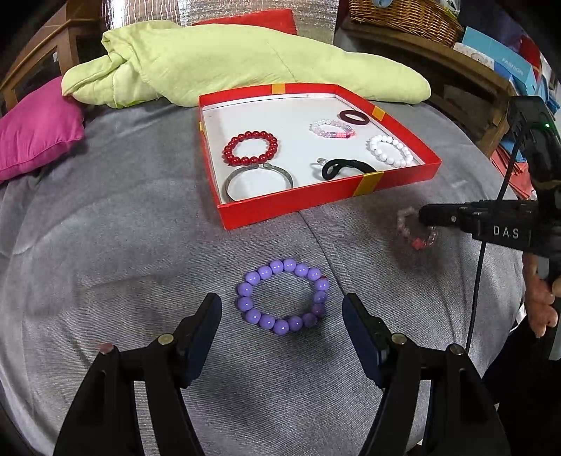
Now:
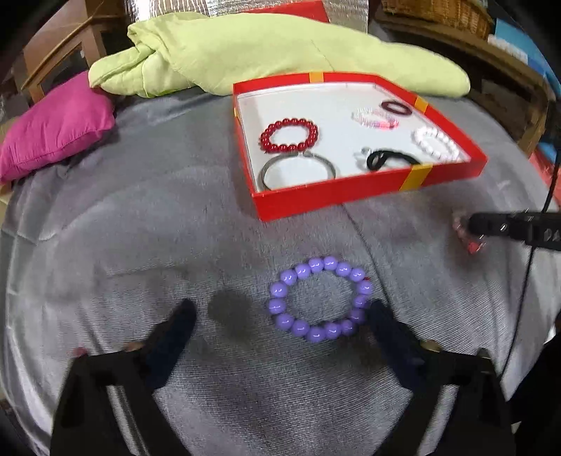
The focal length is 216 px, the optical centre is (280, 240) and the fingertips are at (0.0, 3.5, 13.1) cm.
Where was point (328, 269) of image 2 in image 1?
[287, 270]
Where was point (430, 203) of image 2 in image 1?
[382, 207]
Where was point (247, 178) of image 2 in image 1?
[212, 189]
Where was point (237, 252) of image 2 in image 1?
[206, 259]
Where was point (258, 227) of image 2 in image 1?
[223, 235]
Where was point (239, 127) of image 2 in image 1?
[204, 141]
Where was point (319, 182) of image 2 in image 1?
[277, 193]
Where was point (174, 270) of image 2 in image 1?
[150, 278]
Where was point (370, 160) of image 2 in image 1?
[325, 169]
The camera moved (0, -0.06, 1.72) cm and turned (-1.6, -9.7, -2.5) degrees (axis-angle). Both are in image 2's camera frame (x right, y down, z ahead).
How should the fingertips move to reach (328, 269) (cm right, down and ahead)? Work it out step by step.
Match in image 1: (287, 270)
Lens distortion: small
Without the rotation = (287, 270) rotated by (1.6, 9.7, 2.5) degrees = (323, 265)
Shift in x = 323 - 328 = -5 px, too small to triangulate
Depth by eye ≈ 12.9 cm
Right of the camera = (x - centre x) * depth / focal length = (328 - 280) * 12.9 / 216 = 2.9 cm
Down from the camera = (y - centre y) * depth / focal length = (269 - 240) * 12.9 / 216 = 1.7 cm
Offset = (right, down, depth) - fingertips = (2.9, 1.7, 12.9) - (0.0, 3.5, 13.1) = (2.9, -1.8, -0.2) cm
Between the fingers? maybe
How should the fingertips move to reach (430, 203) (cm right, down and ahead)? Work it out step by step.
Match in image 1: (382, 207)
Lens distortion: too large to triangulate
Depth by eye ≈ 15.2 cm
Right of the camera ≈ 13.0 cm
Down from the camera ≈ -3.2 cm
Offset = (right, down, depth) - fingertips = (13.0, -3.2, 15.2) - (0.0, 3.5, 13.1) = (13.0, -6.7, 2.1) cm
Between the fingers? no
